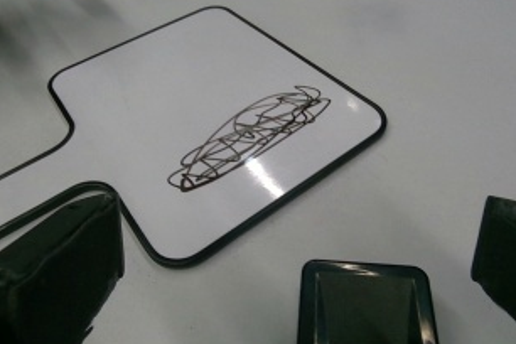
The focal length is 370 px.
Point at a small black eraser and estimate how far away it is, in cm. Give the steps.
Location: (365, 321)
Endpoints: (299, 319), (434, 319)
Span in pixels = 434 − 299 = 135 px
Actual span ≈ 4.9 cm
Depth = focal length × actual span ÷ span in pixels = 370 × 4.9 ÷ 135 = 13.4 cm
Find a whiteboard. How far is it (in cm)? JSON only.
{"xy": [191, 135], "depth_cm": 23.2}
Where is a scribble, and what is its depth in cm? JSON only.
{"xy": [252, 139], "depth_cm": 22.6}
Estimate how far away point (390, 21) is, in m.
0.300
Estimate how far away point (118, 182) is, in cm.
21.4
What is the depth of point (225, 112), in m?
0.244
